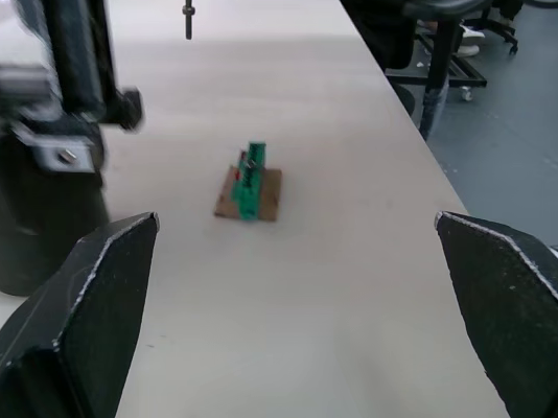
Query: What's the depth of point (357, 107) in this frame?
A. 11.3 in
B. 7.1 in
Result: A. 11.3 in
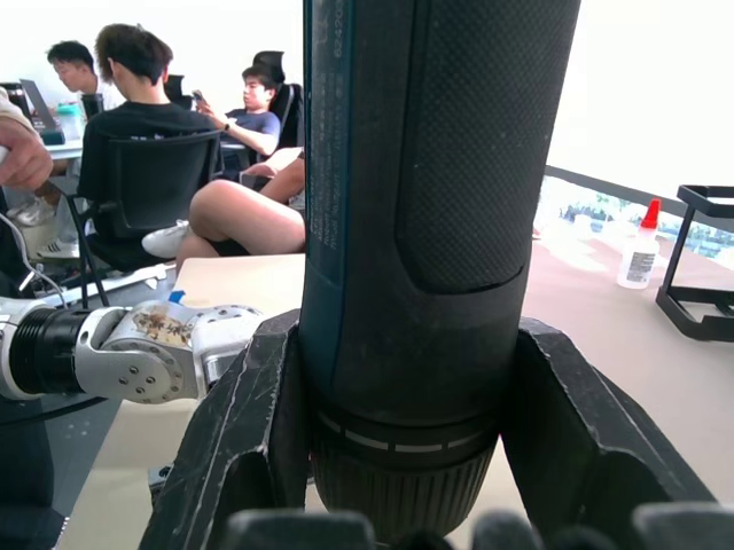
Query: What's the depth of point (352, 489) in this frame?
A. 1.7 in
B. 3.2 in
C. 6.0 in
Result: B. 3.2 in
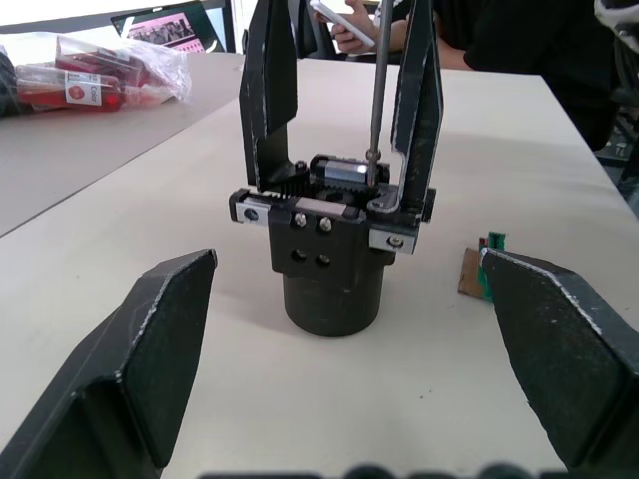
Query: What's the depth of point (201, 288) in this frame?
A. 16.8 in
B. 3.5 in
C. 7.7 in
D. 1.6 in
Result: B. 3.5 in
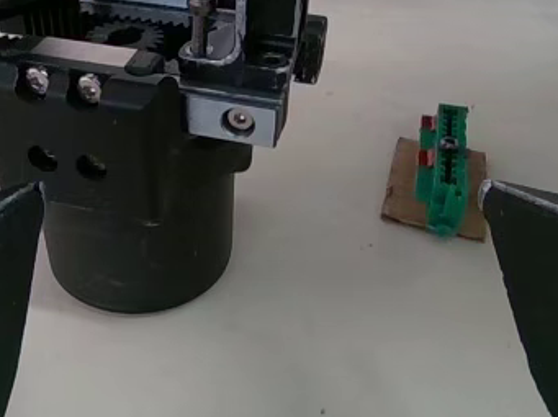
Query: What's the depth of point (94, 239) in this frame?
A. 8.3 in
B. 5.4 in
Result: B. 5.4 in
